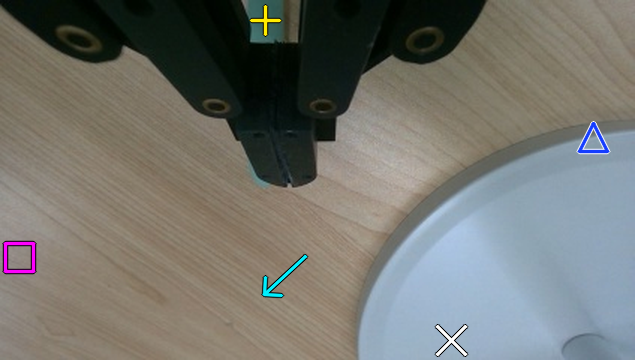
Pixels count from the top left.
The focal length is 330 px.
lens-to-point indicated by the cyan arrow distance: 0.165 m
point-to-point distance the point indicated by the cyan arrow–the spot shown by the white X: 0.094 m
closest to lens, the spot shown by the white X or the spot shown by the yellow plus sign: the spot shown by the yellow plus sign
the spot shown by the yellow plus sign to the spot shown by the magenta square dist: 0.176 m
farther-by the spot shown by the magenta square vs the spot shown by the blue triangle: 0.047 m
